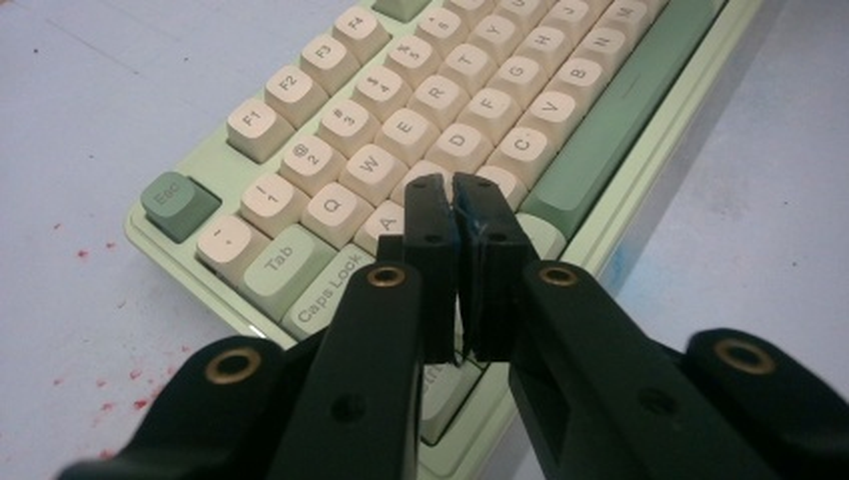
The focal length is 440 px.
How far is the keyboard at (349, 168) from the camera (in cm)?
15.5
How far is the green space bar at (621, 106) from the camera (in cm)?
14.4
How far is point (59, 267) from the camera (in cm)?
18.0
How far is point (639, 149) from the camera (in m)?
0.144
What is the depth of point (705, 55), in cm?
16.0
